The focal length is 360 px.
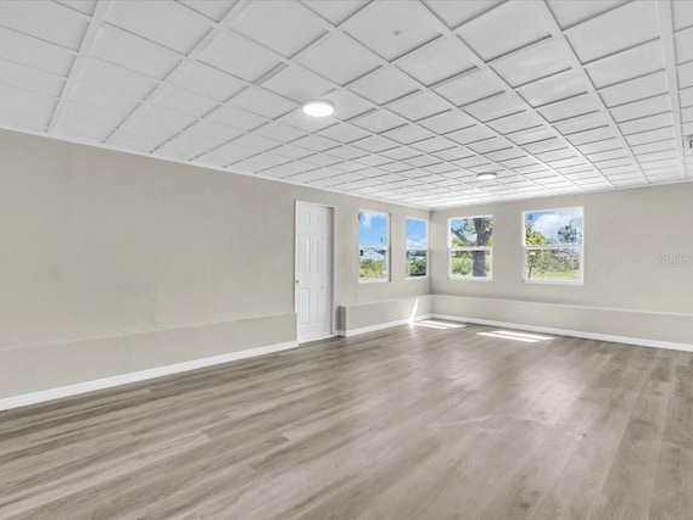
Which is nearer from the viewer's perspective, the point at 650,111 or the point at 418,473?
the point at 418,473

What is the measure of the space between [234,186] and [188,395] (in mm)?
2712

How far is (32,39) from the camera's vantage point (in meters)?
1.92

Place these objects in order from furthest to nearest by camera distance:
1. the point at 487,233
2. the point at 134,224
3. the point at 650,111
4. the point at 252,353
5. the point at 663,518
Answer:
the point at 487,233 → the point at 252,353 → the point at 134,224 → the point at 650,111 → the point at 663,518

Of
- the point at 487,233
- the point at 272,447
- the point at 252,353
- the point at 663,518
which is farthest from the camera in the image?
the point at 487,233

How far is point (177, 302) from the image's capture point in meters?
4.33

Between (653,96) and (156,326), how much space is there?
16.7 ft

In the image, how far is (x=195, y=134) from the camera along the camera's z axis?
3433mm

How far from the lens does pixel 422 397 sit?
357cm

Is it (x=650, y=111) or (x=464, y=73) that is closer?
(x=464, y=73)

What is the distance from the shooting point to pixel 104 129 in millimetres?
3279

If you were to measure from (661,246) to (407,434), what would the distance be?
5.60 meters

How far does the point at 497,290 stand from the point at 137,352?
6619 mm

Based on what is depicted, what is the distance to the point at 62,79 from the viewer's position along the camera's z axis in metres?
2.36

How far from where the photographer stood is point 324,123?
3.18 meters

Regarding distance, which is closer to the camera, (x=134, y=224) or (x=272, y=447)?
(x=272, y=447)

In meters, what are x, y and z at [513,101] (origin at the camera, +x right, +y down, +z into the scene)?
(1.25, -1.19, 2.79)

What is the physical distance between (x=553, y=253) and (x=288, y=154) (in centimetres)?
549

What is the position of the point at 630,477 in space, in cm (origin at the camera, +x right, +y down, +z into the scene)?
(172, 133, 229)

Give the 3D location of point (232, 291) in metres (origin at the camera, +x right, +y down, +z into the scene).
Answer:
(-1.57, 0.43, 4.88)

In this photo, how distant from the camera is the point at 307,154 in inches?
161

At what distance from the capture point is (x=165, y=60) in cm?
215

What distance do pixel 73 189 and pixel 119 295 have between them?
1.19 metres
